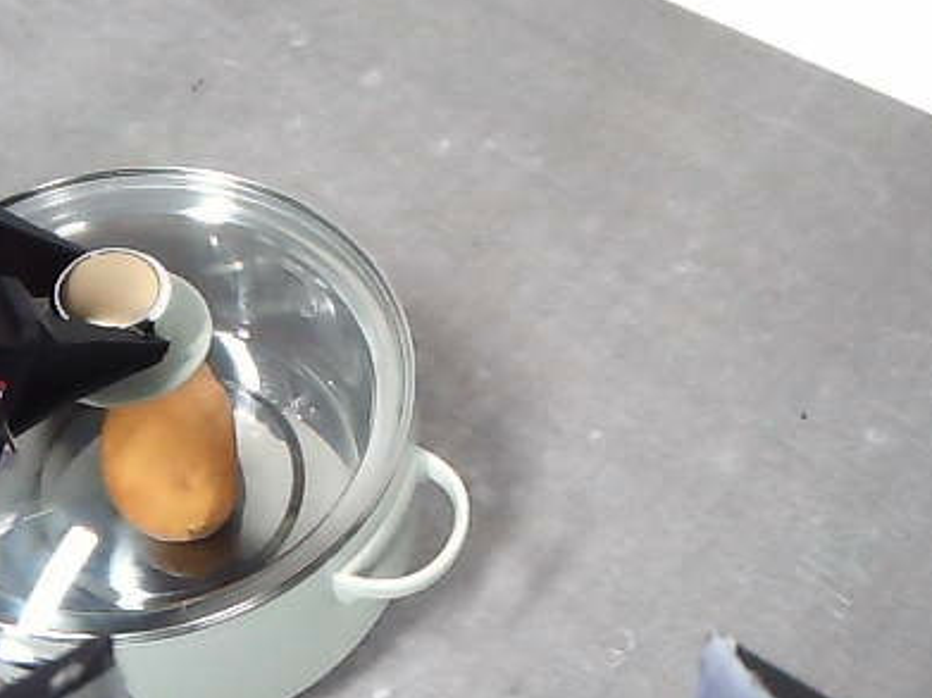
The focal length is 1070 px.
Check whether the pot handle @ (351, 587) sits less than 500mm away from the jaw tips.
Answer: Yes
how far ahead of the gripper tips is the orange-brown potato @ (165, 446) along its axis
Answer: The orange-brown potato @ (165, 446) is 32.9cm ahead.
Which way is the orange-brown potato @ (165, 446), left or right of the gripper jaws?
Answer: Going by the photo, left.
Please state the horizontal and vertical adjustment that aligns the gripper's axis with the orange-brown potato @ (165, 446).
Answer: It's 10.9cm to the left and 9.6cm down in the gripper's frame.
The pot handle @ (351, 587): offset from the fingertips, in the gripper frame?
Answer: Using the gripper's own axes, the move from the fingertips to the pot handle @ (351, 587) is 2.5cm to the left, 13.4cm down and 26.8cm forward.
